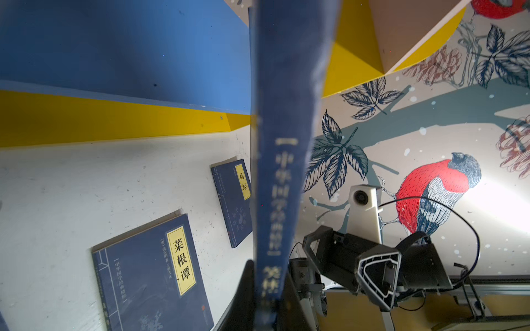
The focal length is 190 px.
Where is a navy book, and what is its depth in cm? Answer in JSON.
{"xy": [146, 263], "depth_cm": 25.2}
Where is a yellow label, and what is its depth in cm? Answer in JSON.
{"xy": [185, 275], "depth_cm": 29.7}
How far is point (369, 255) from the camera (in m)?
0.213
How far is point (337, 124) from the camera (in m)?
0.716
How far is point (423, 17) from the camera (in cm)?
20.8
